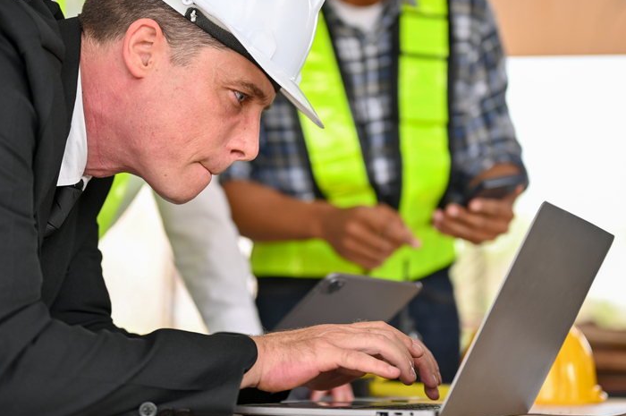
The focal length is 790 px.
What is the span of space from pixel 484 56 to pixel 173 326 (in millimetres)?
3192

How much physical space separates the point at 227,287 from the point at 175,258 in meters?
0.20

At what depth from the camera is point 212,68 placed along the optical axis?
4.05 ft

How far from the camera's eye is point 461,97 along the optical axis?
2.76 m

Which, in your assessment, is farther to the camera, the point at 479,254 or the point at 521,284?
the point at 479,254

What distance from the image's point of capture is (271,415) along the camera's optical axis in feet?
3.72

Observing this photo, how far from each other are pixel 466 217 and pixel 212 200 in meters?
0.77

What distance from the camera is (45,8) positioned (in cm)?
126

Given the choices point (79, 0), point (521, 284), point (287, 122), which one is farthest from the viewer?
point (287, 122)

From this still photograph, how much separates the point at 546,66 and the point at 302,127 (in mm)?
3631

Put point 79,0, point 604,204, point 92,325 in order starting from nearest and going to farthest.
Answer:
point 92,325 → point 79,0 → point 604,204

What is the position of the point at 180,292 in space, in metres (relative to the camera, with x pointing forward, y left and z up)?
(5.39, 0.90, -0.57)

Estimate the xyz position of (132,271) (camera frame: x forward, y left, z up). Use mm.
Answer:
(5043, 1144, -402)

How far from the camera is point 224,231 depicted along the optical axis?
2.19m

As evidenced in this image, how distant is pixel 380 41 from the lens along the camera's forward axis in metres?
2.75

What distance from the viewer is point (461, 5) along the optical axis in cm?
282

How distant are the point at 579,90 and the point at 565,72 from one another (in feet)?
0.55

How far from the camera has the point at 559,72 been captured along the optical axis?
5.65 m

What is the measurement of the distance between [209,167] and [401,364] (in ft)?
1.48

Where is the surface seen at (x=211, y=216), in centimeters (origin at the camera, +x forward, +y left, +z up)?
(216, 28, -2)

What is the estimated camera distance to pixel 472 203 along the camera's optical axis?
237cm

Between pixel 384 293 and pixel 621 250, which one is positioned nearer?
pixel 384 293

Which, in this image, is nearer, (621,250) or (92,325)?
(92,325)
